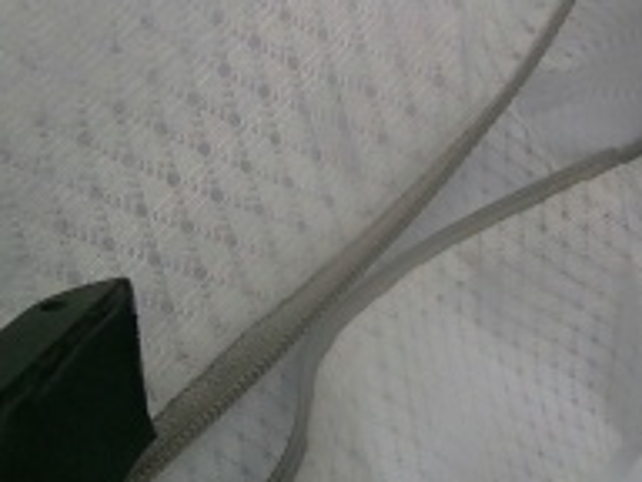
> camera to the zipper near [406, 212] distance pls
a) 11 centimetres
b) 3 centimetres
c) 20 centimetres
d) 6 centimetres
c) 20 centimetres
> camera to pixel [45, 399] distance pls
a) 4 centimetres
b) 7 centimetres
b) 7 centimetres
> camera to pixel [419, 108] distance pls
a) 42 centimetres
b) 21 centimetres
b) 21 centimetres
